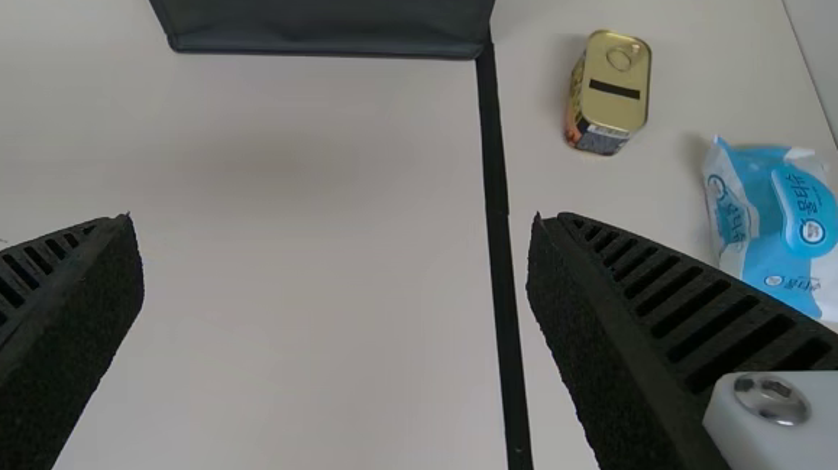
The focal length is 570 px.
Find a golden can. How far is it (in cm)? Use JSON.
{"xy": [611, 78], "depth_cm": 47.5}
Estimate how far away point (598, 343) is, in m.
0.08
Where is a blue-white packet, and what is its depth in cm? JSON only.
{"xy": [772, 208], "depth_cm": 41.9}
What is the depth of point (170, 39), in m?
0.53
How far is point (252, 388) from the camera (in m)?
0.41
